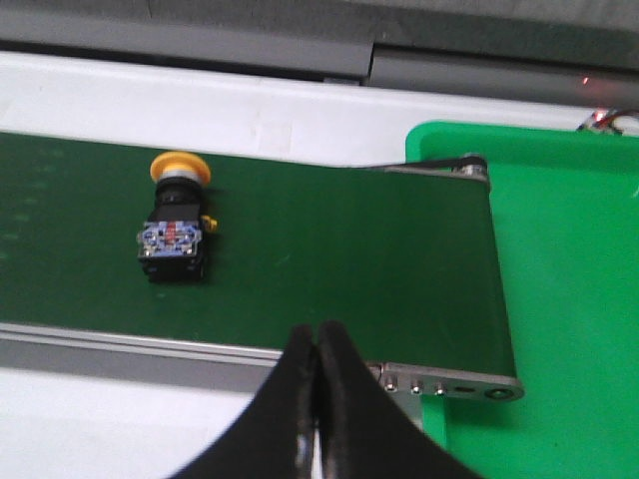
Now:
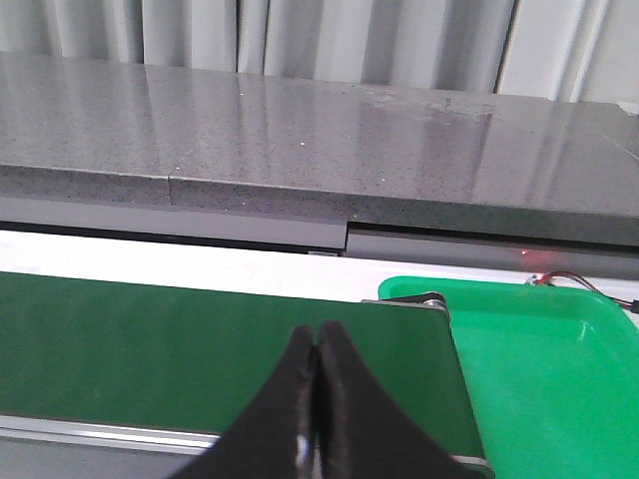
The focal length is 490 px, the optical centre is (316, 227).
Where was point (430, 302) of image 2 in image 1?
[469, 170]
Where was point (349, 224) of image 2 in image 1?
[376, 45]
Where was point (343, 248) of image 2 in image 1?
[367, 75]
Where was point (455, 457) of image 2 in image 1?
[483, 378]
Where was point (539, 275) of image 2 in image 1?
[601, 113]
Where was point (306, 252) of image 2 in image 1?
[320, 80]
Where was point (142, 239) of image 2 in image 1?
[121, 58]
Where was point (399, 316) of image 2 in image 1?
[431, 190]
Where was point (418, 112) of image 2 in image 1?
out of view
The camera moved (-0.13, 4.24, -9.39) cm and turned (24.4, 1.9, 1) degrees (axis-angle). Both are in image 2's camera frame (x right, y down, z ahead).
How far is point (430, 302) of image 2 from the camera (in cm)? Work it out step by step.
Same point in image 1: (469, 170)
Lens distortion: small
Corrected for the turn = (469, 170) rotated by (-24.4, -1.9, -1) degrees = (458, 381)
Disparity in y = 381 - 302 = 79 px
Pixels from centre = 381 - 227 = 154 px
Depth = (focal length * move down - pixels from centre * move ahead) / disparity = (490 * 4.24 - 154 * (-9.39)) / 79 = (2077.6 - (-1446.06)) / 79 = 3523.66 / 79 = 44.6 cm
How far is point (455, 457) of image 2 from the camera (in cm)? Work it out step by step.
Same point in image 1: (483, 378)
Lens distortion: small
Corrected for the turn = (483, 378) rotated by (-24.4, -1.9, -1) degrees = (513, 652)
Disparity in y = 652 - 457 = 195 px
Pixels from centre = 652 - 227 = 425 px
Depth = (focal length * move down - pixels from centre * move ahead) / disparity = (490 * 4.24 - 425 * (-9.39)) / 195 = (2077.6 - (-3990.75)) / 195 = 6068.35 / 195 = 31.1 cm
